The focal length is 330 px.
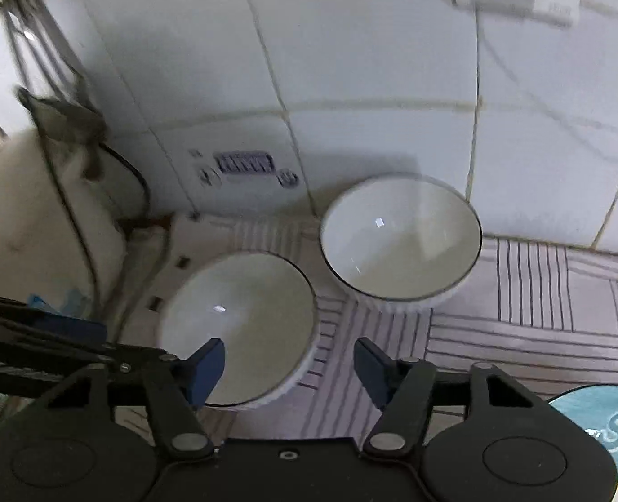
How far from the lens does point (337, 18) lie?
0.191 m

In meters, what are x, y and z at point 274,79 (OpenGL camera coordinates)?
(-0.025, 0.136, -0.241)

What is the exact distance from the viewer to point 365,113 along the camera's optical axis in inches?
9.65

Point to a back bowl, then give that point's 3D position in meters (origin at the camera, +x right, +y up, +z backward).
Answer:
(400, 237), at (0.078, 0.011, -0.279)

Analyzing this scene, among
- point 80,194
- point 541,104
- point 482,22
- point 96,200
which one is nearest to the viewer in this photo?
point 482,22

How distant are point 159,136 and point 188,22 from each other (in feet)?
0.448

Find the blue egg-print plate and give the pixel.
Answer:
(607,430)

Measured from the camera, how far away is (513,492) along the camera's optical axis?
0.037m

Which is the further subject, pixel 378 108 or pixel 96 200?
pixel 96 200

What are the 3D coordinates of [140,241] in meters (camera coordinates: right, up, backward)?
(-0.212, 0.014, -0.387)

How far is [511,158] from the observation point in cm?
22.9

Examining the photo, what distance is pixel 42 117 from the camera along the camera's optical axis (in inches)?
8.35

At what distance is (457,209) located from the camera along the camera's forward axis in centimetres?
24.2

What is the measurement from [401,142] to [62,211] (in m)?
0.305

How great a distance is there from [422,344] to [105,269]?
317 mm

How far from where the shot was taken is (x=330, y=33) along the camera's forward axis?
201mm

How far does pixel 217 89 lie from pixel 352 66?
11.8 centimetres

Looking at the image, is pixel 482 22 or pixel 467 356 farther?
pixel 467 356

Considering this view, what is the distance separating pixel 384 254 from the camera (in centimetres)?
28.0
